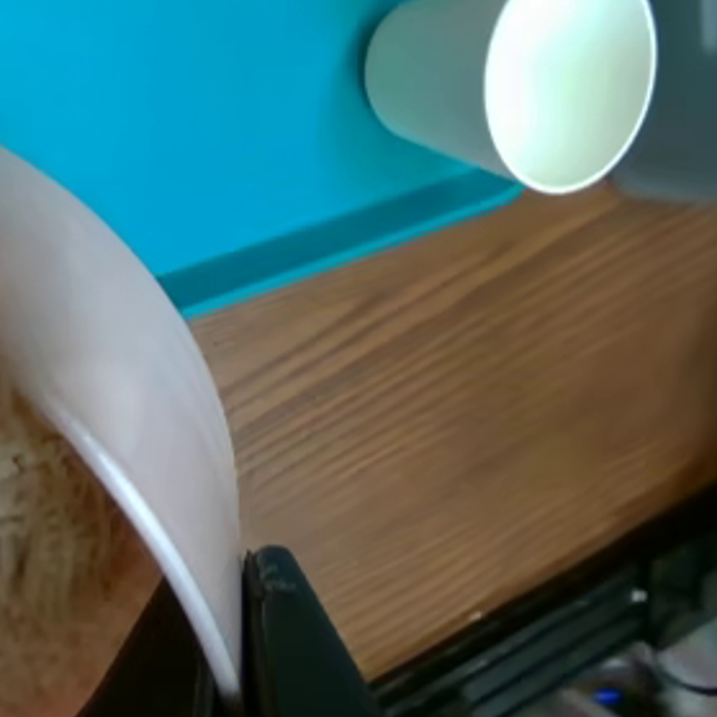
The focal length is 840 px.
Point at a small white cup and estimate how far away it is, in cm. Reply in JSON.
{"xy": [561, 73], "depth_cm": 30.9}
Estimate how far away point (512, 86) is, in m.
0.323
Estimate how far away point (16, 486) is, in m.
0.103
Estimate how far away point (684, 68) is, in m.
0.355
